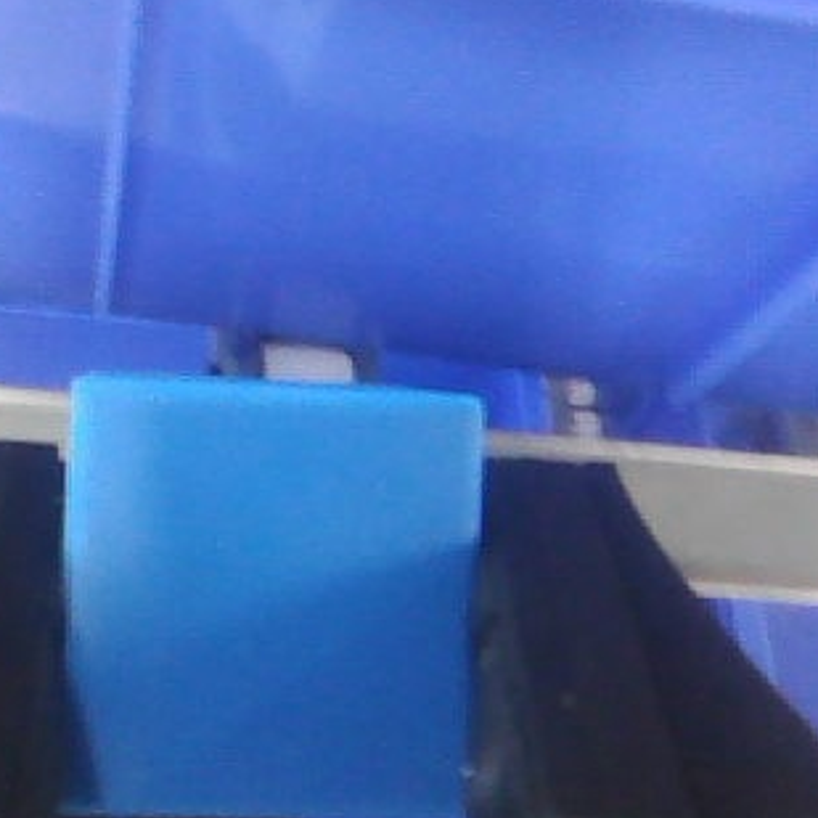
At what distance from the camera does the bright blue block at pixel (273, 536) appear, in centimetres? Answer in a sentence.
Along the camera's viewing axis, the bright blue block at pixel (273, 536) is 10.2 cm out.

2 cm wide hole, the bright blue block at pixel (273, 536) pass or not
No.

